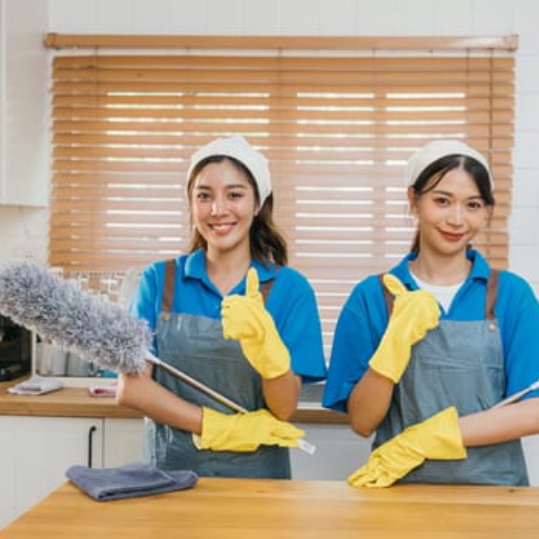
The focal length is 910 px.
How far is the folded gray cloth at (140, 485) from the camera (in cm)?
163.0
